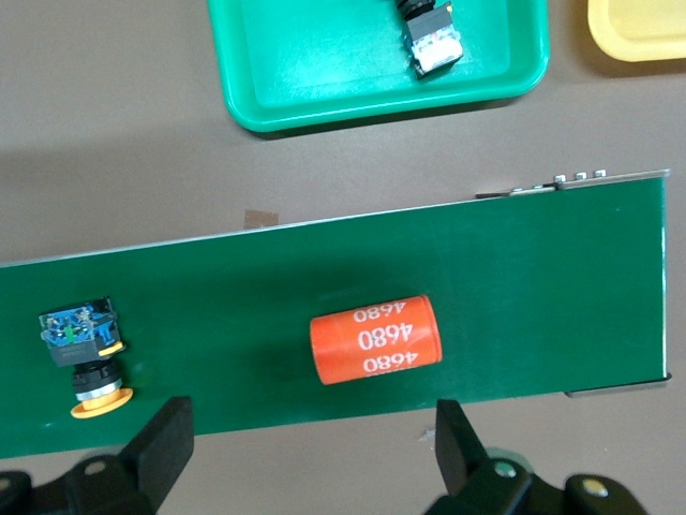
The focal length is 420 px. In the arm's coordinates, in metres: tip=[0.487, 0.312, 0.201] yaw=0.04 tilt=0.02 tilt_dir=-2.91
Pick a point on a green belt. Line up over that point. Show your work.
Green belt: pixel (536, 290)
Going straight down, the gripper lands at: (329, 342)
Error right in the image ≈ 0.145 m
Error up in the image ≈ 0.019 m
Image right, in the arm's axes = (cos(yaw), sin(yaw)) = (cos(0.04), sin(0.04)) = (0.999, 0.040)
Image up, in the arm's axes = (-sin(yaw), cos(yaw)) = (-0.040, 0.999)
Move = error right × image right + error up × image up = 0.145 × (0.999, 0.040) + 0.019 × (-0.040, 0.999) = (0.144, 0.025) m
Goal = tip + move = (0.487, 0.312) + (0.144, 0.025) = (0.631, 0.337) m
Distance to move = √(0.144² + 0.025²) = 0.146 m
Lined up before the move (within 0.02 m)? 0.146 ≥ 0.02, so no
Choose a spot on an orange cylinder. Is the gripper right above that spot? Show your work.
Orange cylinder: pixel (375, 339)
Going straight down, the gripper lands at: (329, 342)
Error right in the image ≈ 0.027 m
Error up in the image ≈ 0.002 m
Image right, in the arm's axes = (cos(yaw), sin(yaw)) = (cos(0.04), sin(0.04)) = (0.999, 0.040)
Image up, in the arm's axes = (-sin(yaw), cos(yaw)) = (-0.040, 0.999)
Move = error right × image right + error up × image up = 0.027 × (0.999, 0.040) + 0.002 × (-0.040, 0.999) = (0.027, 0.003) m
Goal = tip + move = (0.487, 0.312) + (0.027, 0.003) = (0.514, 0.315) m
Distance to move = √(0.027² + 0.003²) = 0.027 m
Lined up (within 0.02 m)? 0.027 ≥ 0.02, so no
